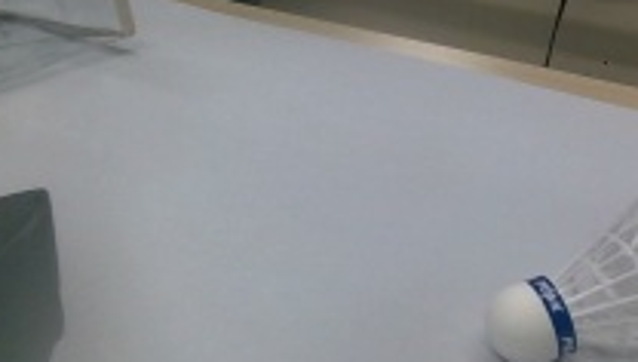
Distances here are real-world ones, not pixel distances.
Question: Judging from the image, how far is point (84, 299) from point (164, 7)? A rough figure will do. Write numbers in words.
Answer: forty centimetres

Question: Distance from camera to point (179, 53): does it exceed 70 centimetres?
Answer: nope

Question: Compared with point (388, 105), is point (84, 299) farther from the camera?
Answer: nope

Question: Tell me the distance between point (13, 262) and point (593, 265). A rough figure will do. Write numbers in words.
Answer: nineteen centimetres

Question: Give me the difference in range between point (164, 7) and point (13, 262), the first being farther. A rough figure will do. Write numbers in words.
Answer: fifty-two centimetres

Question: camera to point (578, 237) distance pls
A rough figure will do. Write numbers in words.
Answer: twenty-eight centimetres

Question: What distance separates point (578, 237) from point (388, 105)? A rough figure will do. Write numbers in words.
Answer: sixteen centimetres

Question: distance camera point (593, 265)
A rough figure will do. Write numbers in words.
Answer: twenty-one centimetres

